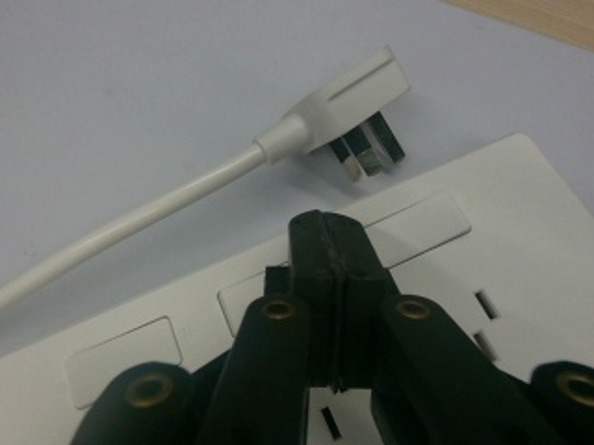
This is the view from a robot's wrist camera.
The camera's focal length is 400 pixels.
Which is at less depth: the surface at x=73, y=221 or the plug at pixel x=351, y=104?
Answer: The plug at pixel x=351, y=104 is closer.
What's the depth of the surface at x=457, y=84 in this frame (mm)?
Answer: Depth: 170 millimeters.
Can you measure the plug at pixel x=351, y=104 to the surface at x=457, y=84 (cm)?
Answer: ~7 centimeters
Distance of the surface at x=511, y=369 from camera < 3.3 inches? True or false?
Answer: False.
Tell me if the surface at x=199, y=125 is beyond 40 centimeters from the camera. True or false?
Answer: False.
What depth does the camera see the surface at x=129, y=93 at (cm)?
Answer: I'd estimate 17 centimeters.
